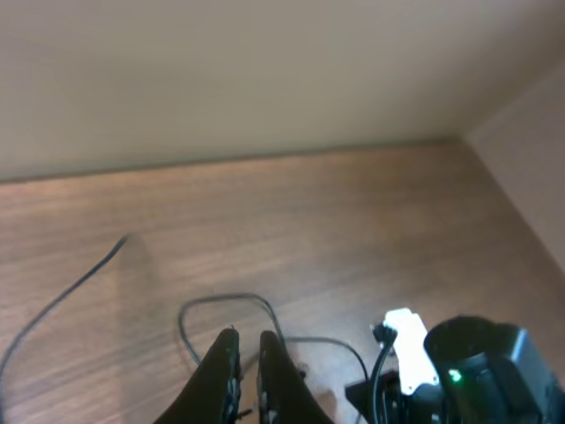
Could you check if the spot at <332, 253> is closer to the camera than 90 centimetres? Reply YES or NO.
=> YES
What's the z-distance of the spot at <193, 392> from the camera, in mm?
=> 62 millimetres
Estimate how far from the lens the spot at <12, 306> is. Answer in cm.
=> 35.9 centimetres
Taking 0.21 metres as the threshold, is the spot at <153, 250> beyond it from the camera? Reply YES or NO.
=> YES
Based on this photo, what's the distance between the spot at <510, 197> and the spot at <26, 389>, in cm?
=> 99.6 centimetres
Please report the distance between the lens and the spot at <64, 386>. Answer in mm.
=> 348 millimetres
